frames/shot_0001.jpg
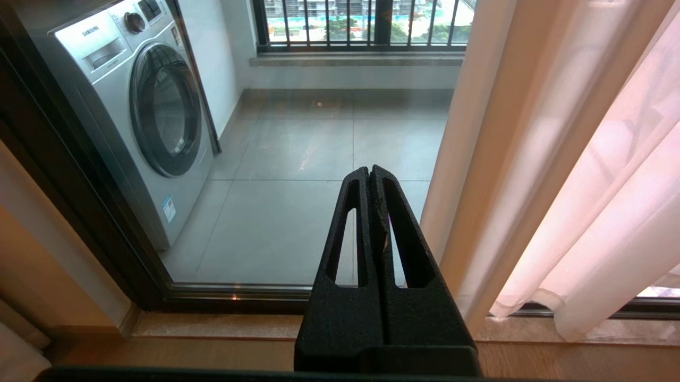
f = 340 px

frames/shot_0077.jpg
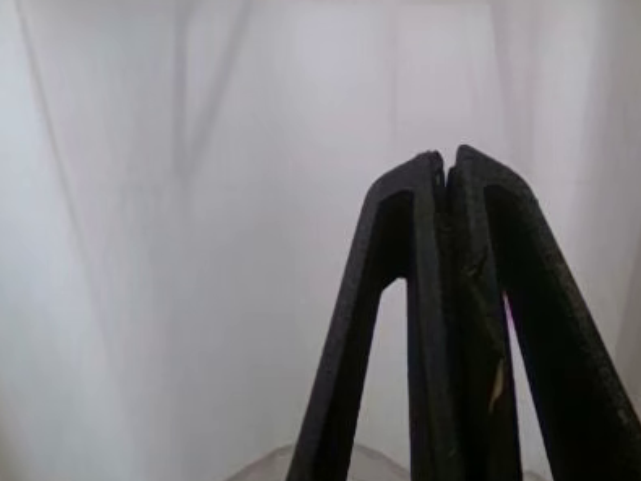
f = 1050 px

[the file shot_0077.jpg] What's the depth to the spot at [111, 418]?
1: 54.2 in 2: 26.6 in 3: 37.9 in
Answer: 3
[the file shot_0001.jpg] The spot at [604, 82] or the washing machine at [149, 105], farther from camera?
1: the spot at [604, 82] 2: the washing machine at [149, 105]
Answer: 2
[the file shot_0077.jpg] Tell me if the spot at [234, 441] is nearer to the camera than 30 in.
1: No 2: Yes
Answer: 1
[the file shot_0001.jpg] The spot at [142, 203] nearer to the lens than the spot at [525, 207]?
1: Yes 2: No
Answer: 2
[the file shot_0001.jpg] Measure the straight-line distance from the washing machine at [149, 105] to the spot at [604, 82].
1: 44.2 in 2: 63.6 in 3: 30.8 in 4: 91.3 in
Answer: 1
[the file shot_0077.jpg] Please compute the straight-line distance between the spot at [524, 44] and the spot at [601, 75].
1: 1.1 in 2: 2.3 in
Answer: 2
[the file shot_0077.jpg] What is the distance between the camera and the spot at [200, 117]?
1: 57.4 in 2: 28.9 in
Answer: 2
